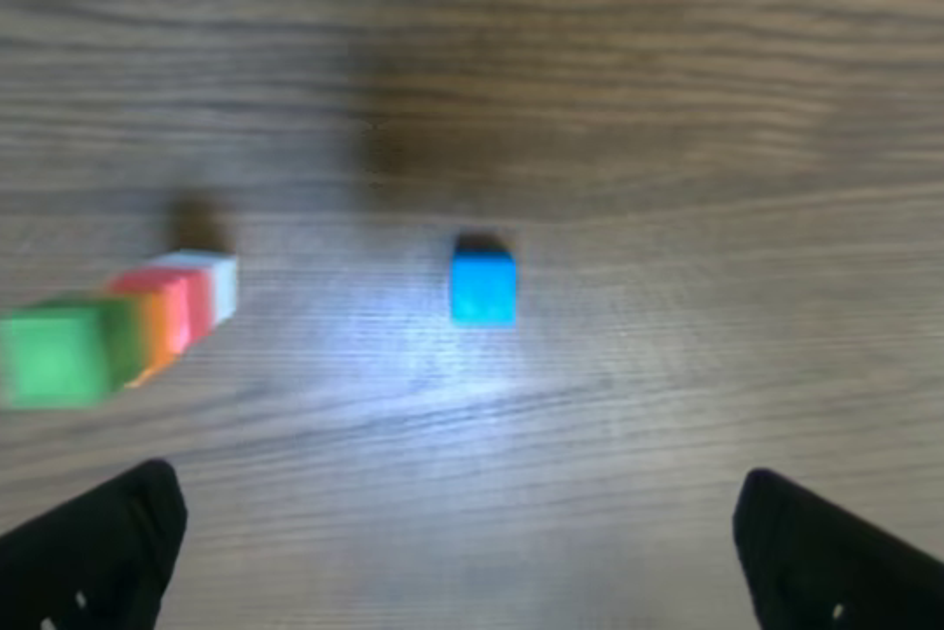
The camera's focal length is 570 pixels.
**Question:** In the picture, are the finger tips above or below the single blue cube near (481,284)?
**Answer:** Below

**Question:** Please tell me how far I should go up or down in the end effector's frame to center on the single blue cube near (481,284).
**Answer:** Down 2.2 cm

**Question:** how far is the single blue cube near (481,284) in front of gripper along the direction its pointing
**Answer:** 13.7 cm

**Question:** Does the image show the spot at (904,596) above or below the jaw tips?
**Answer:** Below

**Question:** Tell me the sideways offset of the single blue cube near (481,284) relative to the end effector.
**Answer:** Right 0.7 cm

